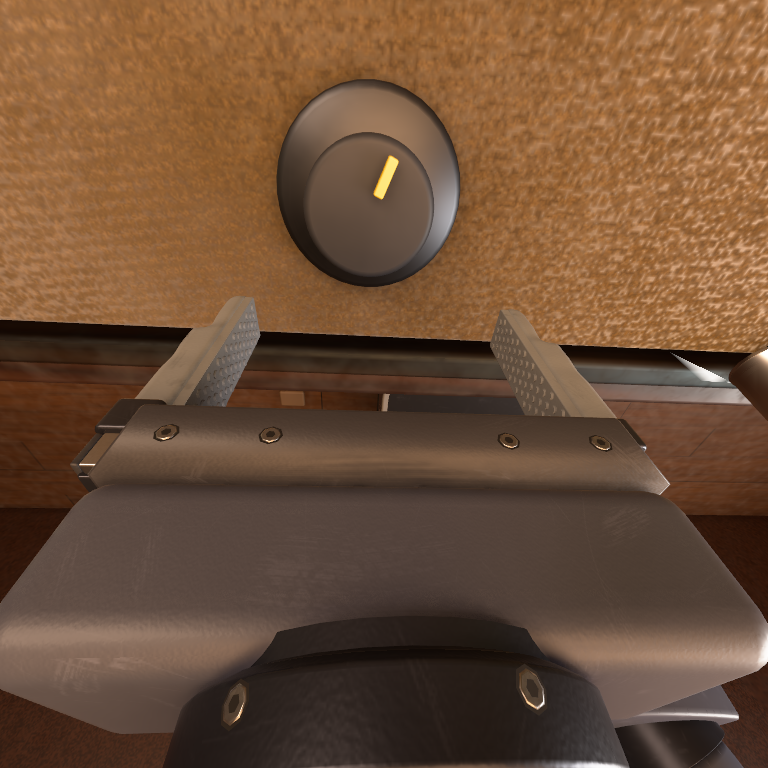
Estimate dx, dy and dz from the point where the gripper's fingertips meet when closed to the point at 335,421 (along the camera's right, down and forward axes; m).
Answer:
(-0.008, 0.037, -0.086)

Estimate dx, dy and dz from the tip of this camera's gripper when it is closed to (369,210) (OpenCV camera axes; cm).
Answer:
(-0.5, -6.0, 1.5)

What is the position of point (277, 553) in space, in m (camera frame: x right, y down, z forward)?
(-0.016, 0.025, 0.052)

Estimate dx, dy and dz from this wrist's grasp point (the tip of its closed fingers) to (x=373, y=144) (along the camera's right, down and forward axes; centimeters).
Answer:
(-0.2, -8.2, -0.2)

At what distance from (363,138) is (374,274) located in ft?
0.208

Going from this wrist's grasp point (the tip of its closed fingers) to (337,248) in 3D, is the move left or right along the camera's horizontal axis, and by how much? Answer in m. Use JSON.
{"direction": "left", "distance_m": 0.023}

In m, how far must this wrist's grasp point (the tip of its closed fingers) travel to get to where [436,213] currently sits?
0.096

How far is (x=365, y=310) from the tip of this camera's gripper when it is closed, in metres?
0.104

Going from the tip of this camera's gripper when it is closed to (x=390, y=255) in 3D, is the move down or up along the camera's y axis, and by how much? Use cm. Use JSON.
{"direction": "up", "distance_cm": 4.2}

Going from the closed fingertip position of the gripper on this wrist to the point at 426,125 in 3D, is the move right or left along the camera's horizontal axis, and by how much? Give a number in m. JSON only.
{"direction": "right", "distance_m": 0.025}

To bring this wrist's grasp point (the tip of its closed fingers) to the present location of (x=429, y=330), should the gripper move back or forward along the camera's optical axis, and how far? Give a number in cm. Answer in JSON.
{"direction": "forward", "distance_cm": 11.2}

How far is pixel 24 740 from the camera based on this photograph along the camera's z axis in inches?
41.77

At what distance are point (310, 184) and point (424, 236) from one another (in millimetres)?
63

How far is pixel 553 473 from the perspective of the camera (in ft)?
0.224

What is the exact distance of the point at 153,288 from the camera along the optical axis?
0.246m

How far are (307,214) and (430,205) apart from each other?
0.063 m

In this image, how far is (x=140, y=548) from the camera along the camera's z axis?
0.167 ft

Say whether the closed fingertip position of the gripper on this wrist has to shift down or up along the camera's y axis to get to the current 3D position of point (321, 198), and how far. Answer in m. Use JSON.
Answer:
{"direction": "up", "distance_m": 0.064}

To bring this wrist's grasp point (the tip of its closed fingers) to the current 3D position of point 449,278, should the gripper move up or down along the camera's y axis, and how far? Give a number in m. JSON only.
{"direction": "up", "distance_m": 0.047}

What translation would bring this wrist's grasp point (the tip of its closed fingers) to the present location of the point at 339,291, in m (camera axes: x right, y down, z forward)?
(-0.030, -0.039, 0.090)
